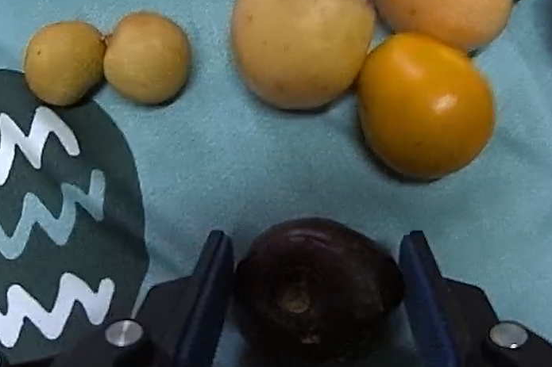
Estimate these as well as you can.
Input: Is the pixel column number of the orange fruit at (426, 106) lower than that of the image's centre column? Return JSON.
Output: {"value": "no"}
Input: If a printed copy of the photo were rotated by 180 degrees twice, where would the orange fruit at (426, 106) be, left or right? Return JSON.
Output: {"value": "right"}
